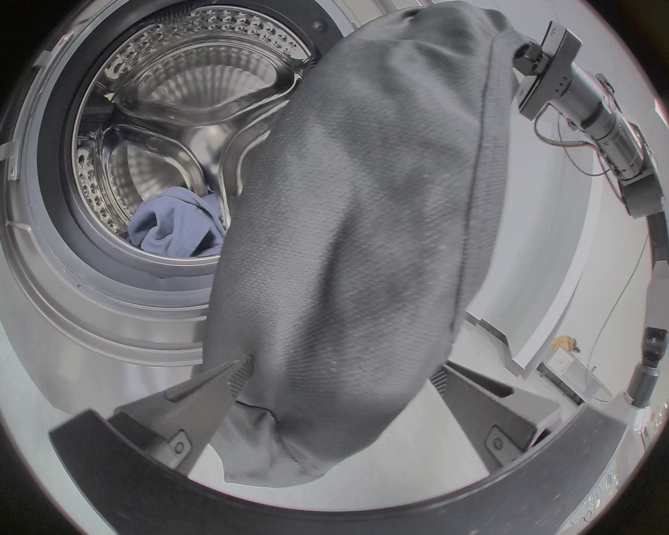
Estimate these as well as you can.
The spot at pixel (x=220, y=147) and the spot at pixel (x=207, y=286): which of them is farther from the lens?
(a) the spot at pixel (x=220, y=147)
(b) the spot at pixel (x=207, y=286)
Answer: a
Does the spot at pixel (x=191, y=284) fall at a range of less than 7.7 centimetres from the camera?
(a) Yes
(b) No
Answer: b
how far between the spot at pixel (x=207, y=286) and the spot at pixel (x=183, y=270)
(a) 25.9 centimetres
(b) 5.8 centimetres
(c) 12.3 centimetres
(d) 2.8 centimetres
Answer: b
